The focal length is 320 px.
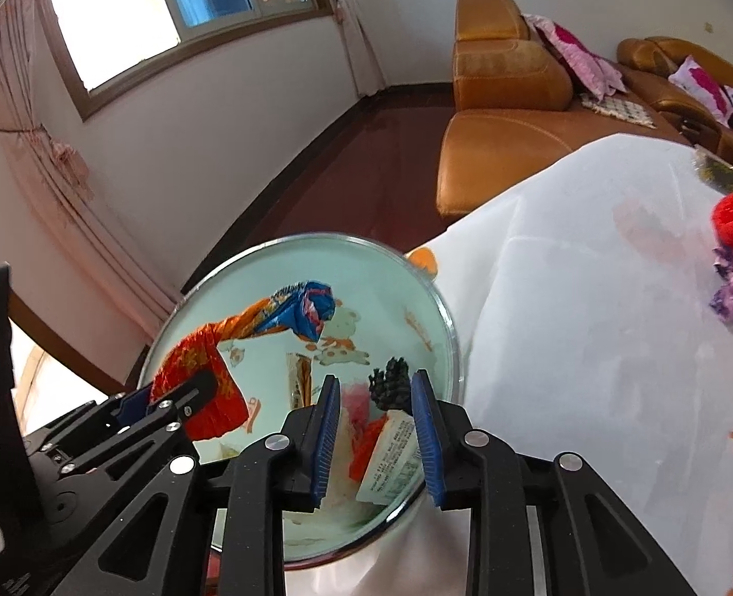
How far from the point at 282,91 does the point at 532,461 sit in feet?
5.89

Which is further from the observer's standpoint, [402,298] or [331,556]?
[402,298]

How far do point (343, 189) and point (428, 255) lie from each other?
45.12 inches

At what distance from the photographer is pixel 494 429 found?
0.367 ft

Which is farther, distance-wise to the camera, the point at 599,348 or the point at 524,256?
the point at 524,256

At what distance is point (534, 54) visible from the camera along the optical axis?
2.396 feet

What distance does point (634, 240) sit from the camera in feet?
0.49

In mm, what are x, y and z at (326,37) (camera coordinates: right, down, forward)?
(-274, -1725, 1569)

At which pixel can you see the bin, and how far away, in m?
(438,305), 0.167 m

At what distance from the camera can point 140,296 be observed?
79.4 cm

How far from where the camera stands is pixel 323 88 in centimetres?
169.1

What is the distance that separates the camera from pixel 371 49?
6.057ft

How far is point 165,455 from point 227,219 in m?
1.34

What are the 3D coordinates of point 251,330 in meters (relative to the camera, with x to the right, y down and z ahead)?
(-0.071, 0.020, 0.186)

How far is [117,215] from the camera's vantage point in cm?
77.6

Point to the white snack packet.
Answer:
(391,459)

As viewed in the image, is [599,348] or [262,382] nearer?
[599,348]

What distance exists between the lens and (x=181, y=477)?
5.7 centimetres

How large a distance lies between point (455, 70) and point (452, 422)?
115.3 centimetres
